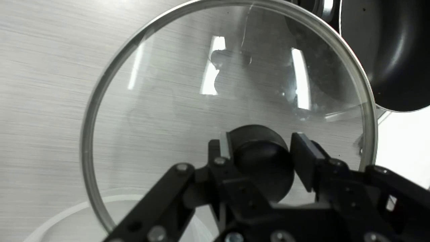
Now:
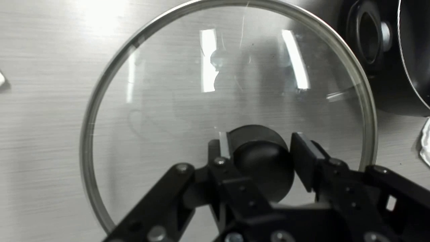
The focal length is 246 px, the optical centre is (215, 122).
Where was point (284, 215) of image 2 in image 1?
on the gripper
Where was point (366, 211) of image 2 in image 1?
on the gripper
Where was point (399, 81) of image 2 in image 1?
hidden
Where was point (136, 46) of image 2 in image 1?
moved
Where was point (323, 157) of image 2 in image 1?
on the gripper
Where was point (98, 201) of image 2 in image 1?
moved
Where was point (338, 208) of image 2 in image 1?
on the gripper
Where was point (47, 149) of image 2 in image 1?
out of view
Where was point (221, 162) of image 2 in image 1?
on the gripper
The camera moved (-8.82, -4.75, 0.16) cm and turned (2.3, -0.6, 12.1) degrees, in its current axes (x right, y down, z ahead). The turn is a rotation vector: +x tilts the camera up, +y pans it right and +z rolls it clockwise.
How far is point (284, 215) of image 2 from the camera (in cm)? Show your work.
Match in image 1: it moves with the camera, so can't triangulate
Depth by eye ≈ 8.4 cm
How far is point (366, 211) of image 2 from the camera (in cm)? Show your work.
Match in image 1: it moves with the camera, so can't triangulate
Depth by eye ≈ 8.6 cm
